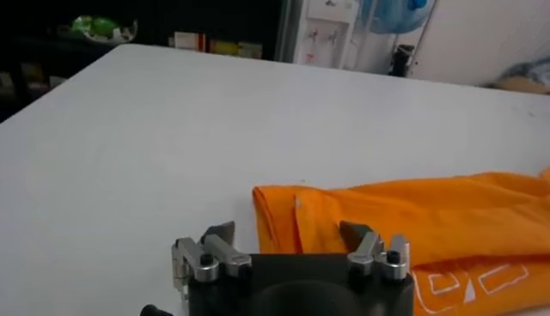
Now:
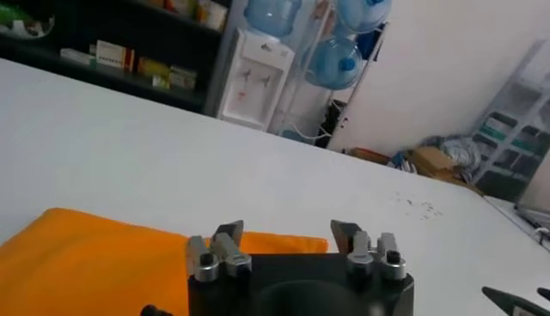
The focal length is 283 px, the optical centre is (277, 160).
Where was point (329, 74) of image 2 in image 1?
[395, 17]
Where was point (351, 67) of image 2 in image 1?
[422, 4]
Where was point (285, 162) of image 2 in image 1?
[405, 94]
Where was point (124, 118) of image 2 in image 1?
[270, 76]
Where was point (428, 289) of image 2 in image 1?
out of view
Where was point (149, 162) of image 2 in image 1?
[311, 102]
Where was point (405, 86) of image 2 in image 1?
[479, 14]
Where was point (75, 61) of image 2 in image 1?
hidden
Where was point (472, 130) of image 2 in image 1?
out of view
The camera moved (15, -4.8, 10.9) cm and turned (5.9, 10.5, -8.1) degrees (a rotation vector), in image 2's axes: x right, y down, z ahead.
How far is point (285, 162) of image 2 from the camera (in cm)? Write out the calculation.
Match in image 1: (405, 94)
Lens distortion: small
With the camera's turn undone = (405, 94) rotated by (-5.9, -10.5, 8.1) degrees = (351, 141)
Shift in x = 351 − 285 = 66 px
Pixels from centre = 351 − 277 = 74 px
Depth = (focal length × move right − pixels from centre × move ahead) / shift = (283 × 15 − 74 × 10.9) / 66 = (4245 − 806.6) / 66 = 3438.4 / 66 = 52.1 cm
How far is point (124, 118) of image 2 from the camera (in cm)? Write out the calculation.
Match in image 1: (270, 76)
Lens distortion: small
With the camera's turn undone = (270, 76) rotated by (-5.9, -10.5, 8.1) degrees = (228, 102)
Shift in x = 228 − 124 = 104 px
Pixels from centre = 228 − 277 = -49 px
Depth = (focal length × move right − pixels from centre × move ahead) / shift = (283 × 15 − (-49) × 10.9) / 104 = (4245 − (-534.1)) / 104 = 4779.1 / 104 = 46.0 cm
